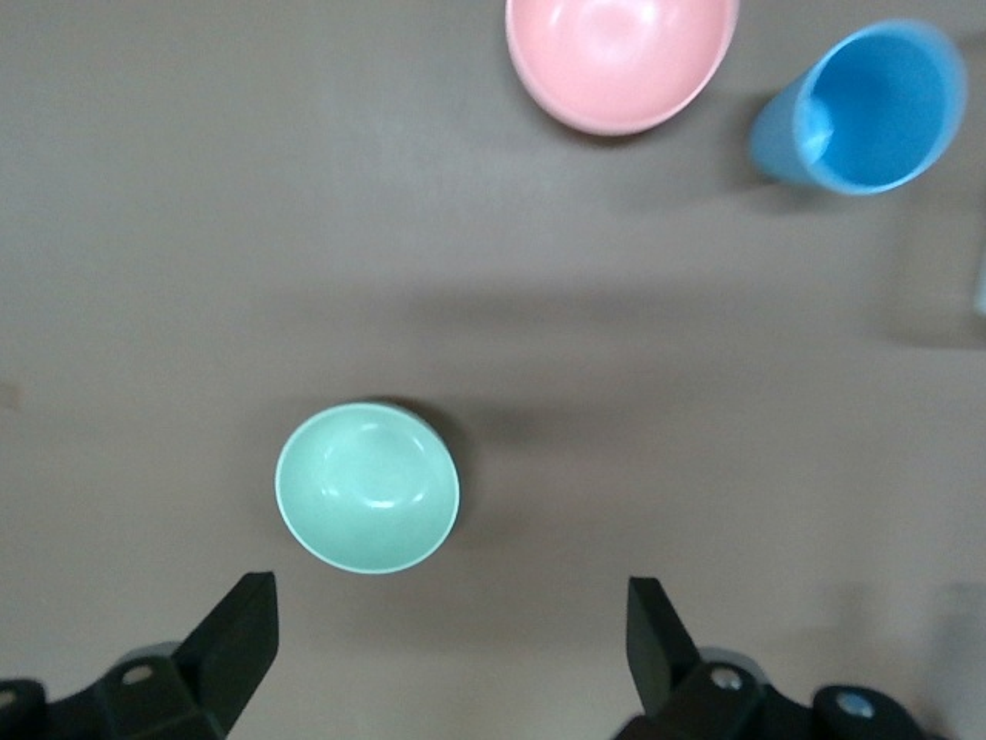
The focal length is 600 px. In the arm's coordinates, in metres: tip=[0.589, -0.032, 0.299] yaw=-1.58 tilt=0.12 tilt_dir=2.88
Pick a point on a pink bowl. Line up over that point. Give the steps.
Pink bowl: at (610, 65)
Spot straight below the gripper: (490, 358)
Gap right in the image ≈ 0.083 m
Gap up in the image ≈ 0.202 m
Image right, in the arm's axes = (cos(yaw), sin(yaw)) = (cos(-1.58), sin(-1.58)) = (-0.009, -1.000)
Image up, in the arm's axes = (-sin(yaw), cos(yaw)) = (1.000, -0.009)
Move = gap right · image right + gap up · image up = 0.083 · (-0.009, -1.000) + 0.202 · (1.000, -0.009) = (0.201, -0.085) m
Target = tip + move = (0.589, -0.032) + (0.201, -0.085) = (0.790, -0.117) m
Length of the move = √(0.201² + (-0.085)²) = 0.218 m
Lined up before moving (within 0.02 m)? 0.218 ≥ 0.02, so no
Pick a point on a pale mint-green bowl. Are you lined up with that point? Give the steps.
Pale mint-green bowl: at (364, 478)
Spot straight below the gripper: (490, 358)
Gap right in the image ≈ -0.102 m
Gap up in the image ≈ -0.097 m
Image right, in the arm's axes = (cos(yaw), sin(yaw)) = (cos(-1.58), sin(-1.58)) = (-0.009, -1.000)
Image up, in the arm's axes = (-sin(yaw), cos(yaw)) = (1.000, -0.009)
Move = gap right · image right + gap up · image up = -0.102 · (-0.009, -1.000) + (-0.097) · (1.000, -0.009) = (-0.096, 0.103) m
Target = tip + move = (0.589, -0.032) + (-0.096, 0.103) = (0.493, 0.071) m
Length of the move = √((-0.096)² + 0.103²) = 0.141 m
Lined up (within 0.02 m)? 0.141 ≥ 0.02, so no
